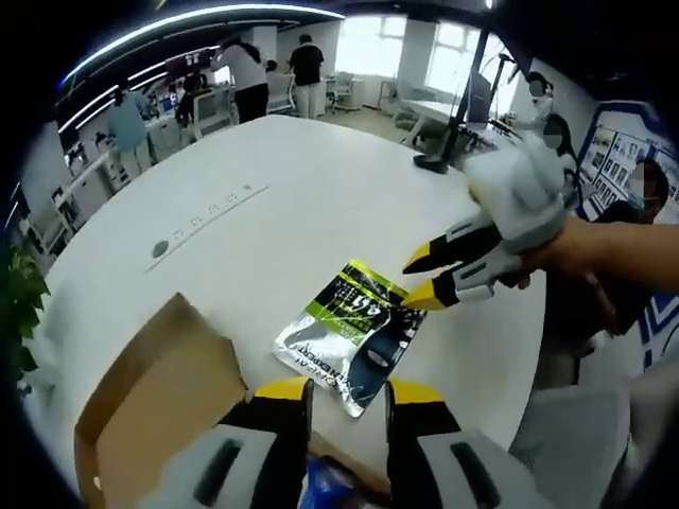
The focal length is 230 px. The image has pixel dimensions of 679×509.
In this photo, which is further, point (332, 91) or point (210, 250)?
point (332, 91)

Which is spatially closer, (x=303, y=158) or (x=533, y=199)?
(x=533, y=199)

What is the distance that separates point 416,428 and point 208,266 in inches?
12.66

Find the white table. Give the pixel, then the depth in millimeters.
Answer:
[264,232], 324 millimeters

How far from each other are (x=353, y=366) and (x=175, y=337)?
0.207 metres

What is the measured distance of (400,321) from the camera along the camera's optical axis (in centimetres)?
25.4

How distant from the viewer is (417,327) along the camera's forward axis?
25.2cm

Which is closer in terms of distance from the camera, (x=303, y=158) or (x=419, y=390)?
(x=419, y=390)

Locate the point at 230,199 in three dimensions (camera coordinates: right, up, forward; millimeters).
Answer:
(-232, 150, 372)

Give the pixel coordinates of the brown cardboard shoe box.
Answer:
[149, 413]

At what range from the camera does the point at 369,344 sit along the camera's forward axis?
23.4 centimetres

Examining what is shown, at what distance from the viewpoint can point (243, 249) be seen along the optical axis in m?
0.302

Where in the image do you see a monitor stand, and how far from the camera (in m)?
(436, 158), 0.514 m

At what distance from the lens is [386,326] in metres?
0.249

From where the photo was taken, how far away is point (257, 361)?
213 mm

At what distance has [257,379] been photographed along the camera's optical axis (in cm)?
20.2

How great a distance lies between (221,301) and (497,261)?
302 millimetres

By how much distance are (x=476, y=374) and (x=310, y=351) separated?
0.652 feet

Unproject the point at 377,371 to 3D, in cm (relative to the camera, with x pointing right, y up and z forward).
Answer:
(2.8, -9.9, 21.7)

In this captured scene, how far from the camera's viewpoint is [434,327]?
0.838ft

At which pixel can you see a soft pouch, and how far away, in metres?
(351,335), 0.238 metres
